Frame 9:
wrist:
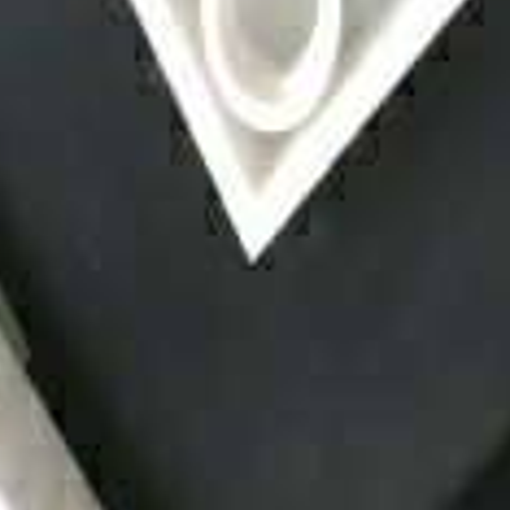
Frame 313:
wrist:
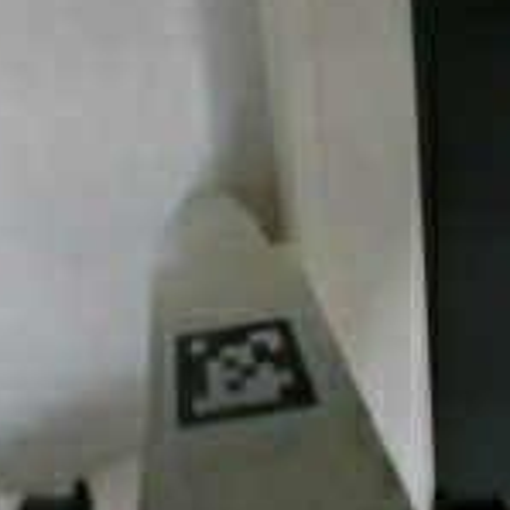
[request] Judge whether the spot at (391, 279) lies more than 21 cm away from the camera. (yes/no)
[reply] no
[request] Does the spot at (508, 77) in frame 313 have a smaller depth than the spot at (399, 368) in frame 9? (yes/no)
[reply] yes
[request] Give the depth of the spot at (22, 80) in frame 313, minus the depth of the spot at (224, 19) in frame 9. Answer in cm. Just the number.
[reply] -5.8
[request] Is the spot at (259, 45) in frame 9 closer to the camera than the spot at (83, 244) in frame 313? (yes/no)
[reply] no
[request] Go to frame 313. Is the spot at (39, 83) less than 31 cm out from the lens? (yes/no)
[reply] yes
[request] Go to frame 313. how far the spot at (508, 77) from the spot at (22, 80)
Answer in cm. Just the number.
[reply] 12.5
